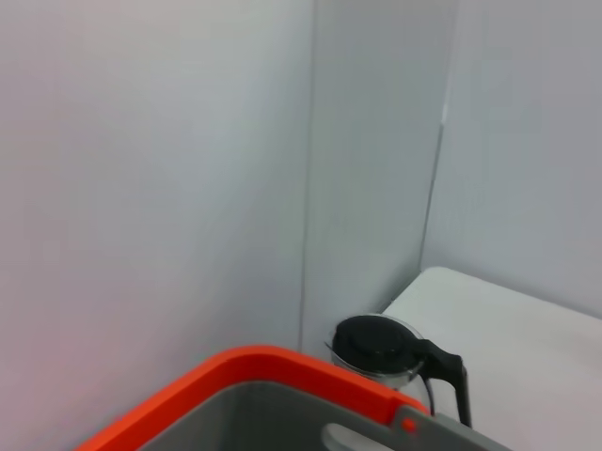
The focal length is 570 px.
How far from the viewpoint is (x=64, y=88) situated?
0.914ft

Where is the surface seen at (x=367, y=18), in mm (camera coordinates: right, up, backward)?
(64, 189, -516)

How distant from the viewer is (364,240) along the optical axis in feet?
2.15

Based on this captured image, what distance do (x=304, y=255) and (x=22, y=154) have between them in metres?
0.31

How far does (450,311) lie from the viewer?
75.0 cm

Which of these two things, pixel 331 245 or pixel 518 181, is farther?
pixel 518 181

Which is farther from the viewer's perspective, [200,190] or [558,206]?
[558,206]

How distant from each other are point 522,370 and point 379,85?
0.36 metres

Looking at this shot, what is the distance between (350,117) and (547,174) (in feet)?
1.08

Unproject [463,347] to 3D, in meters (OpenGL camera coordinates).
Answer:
(0.200, -0.141, -0.687)

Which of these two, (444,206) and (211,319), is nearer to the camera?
(211,319)

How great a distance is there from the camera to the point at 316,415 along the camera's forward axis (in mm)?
383

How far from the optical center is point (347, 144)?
55.3cm

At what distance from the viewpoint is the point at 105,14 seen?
0.941ft

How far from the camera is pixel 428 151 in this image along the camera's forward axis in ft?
2.50

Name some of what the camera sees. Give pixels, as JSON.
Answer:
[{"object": "glass pitcher", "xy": [389, 353]}]

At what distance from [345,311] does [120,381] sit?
1.119ft

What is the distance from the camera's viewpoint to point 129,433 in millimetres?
324
